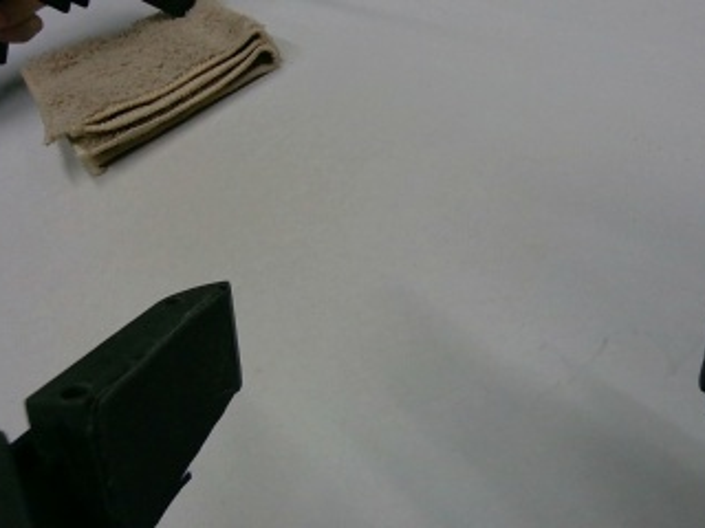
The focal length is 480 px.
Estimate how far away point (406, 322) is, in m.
0.157
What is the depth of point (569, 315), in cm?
14.6
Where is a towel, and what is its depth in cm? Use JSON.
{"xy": [117, 86], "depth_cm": 26.7}
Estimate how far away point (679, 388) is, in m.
0.127
